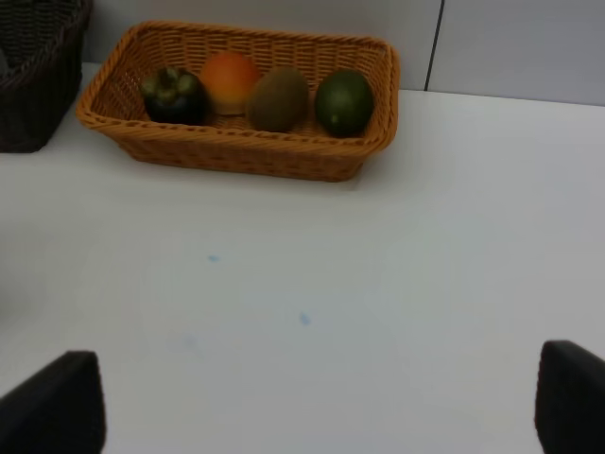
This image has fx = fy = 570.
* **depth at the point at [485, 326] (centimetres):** 46.4
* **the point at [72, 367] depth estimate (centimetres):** 10.3
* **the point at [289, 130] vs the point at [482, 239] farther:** point at [289, 130]
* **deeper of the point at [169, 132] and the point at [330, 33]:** point at [330, 33]
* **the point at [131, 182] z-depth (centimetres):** 56.7
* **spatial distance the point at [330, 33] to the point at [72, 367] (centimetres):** 61.4
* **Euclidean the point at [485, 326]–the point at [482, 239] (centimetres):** 9.6
